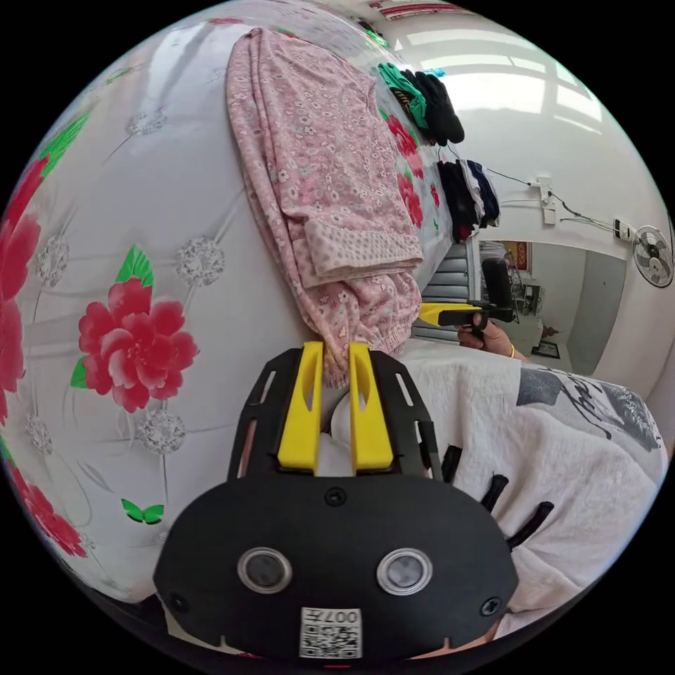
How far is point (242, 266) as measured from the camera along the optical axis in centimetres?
11.7

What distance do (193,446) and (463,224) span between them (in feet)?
3.88

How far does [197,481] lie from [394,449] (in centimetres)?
13.2

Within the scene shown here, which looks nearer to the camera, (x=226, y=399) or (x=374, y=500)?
(x=374, y=500)

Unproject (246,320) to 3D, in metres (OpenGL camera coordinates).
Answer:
(-0.063, 0.015, -0.123)

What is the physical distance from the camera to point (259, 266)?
12.6 centimetres

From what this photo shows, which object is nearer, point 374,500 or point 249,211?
point 374,500

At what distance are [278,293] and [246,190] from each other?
0.08 m

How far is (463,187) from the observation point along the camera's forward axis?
62.6 centimetres

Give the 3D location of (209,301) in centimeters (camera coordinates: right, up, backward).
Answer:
(-8.0, 2.5, -10.3)

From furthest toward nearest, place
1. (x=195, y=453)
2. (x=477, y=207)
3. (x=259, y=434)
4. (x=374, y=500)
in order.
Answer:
(x=477, y=207) → (x=195, y=453) → (x=259, y=434) → (x=374, y=500)

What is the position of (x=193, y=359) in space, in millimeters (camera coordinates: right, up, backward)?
(-88, -10, -99)

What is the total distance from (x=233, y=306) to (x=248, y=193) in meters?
0.09

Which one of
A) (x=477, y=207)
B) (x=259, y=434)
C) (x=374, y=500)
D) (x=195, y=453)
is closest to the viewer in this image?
(x=374, y=500)

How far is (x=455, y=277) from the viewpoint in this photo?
155.0 cm

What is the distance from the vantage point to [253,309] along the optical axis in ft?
0.41

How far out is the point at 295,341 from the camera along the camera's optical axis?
156 mm

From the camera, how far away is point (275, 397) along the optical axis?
82 millimetres

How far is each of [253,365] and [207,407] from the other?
43 millimetres

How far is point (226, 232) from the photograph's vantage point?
0.343 feet

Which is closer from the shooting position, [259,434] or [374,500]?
[374,500]

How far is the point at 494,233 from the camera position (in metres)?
1.21
